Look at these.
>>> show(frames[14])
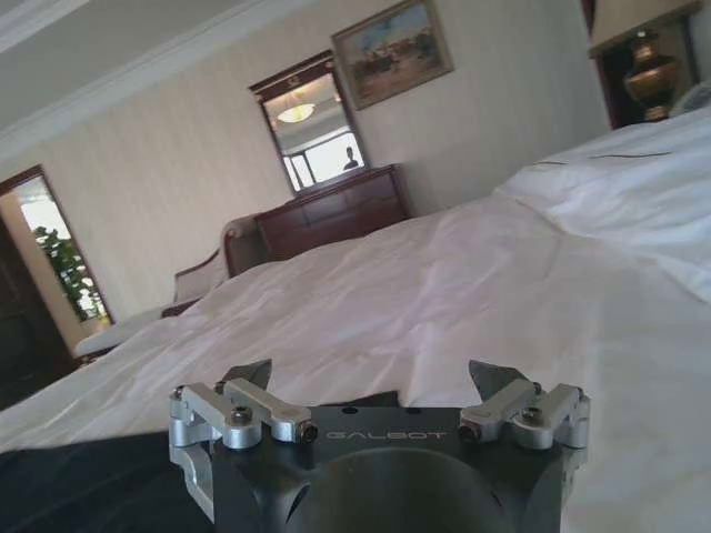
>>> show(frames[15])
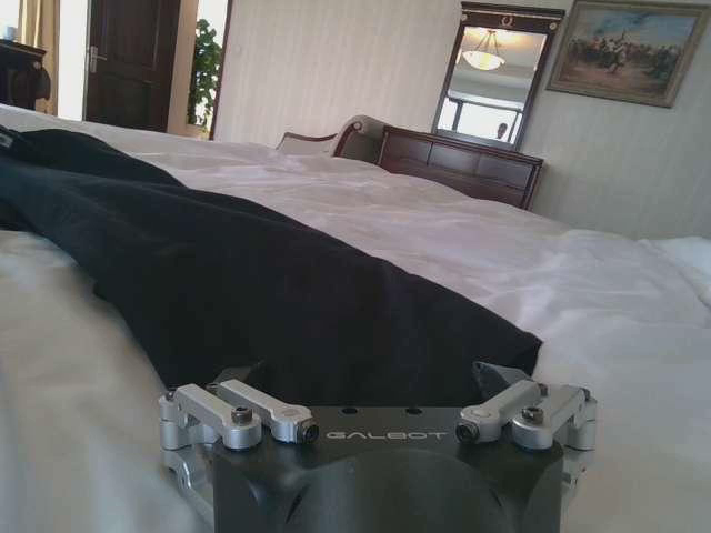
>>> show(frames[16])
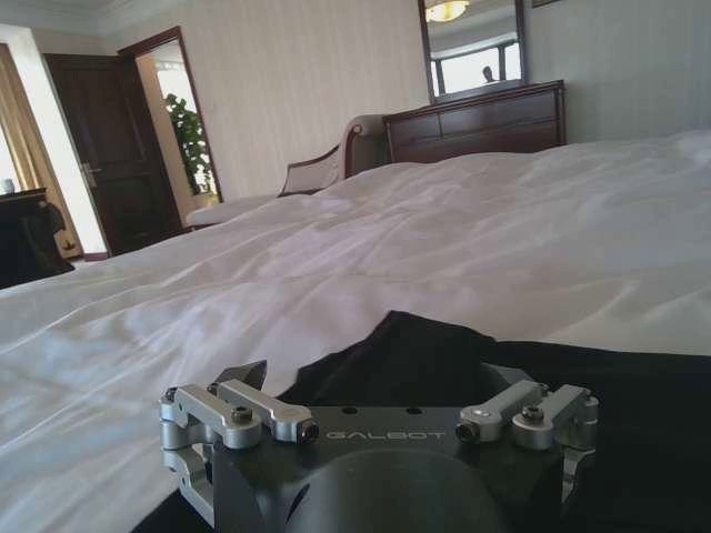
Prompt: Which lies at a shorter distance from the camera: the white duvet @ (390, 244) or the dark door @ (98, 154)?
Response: The white duvet

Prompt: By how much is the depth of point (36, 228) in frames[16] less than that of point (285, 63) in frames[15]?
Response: 1.10m

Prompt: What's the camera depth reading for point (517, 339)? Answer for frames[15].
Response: About 0.25m

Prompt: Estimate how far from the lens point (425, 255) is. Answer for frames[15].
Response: About 0.52m

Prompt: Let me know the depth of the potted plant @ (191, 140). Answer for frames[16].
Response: About 4.87m

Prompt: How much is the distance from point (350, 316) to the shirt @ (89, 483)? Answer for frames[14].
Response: About 0.39m

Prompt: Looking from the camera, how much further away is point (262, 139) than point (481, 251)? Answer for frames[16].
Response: About 3.64m

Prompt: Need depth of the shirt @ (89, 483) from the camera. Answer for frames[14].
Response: About 0.44m

